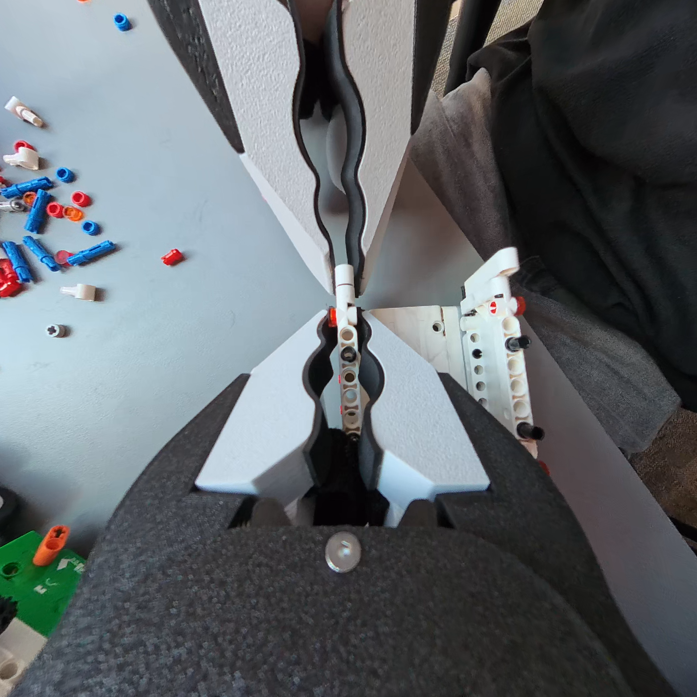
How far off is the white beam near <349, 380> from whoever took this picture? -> Roughly 11.6cm from the viewpoint.
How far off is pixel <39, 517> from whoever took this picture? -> Roughly 15.6cm from the viewpoint.
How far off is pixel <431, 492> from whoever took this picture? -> Roughly 6.4cm from the viewpoint.
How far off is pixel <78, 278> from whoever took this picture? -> Roughly 16.4cm from the viewpoint.
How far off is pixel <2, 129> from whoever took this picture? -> Roughly 16.7cm from the viewpoint.
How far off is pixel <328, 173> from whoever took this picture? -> Roughly 17.0cm from the viewpoint.
